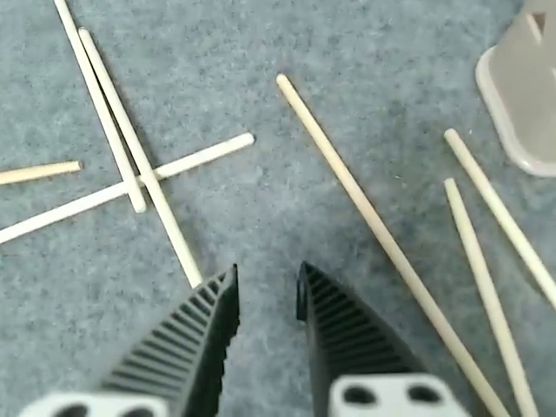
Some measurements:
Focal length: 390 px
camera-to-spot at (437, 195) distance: 177 mm
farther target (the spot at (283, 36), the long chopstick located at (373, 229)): the spot at (283, 36)
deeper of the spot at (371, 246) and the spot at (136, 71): the spot at (136, 71)
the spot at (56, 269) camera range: 185 mm
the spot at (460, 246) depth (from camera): 168 mm
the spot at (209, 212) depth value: 182 mm
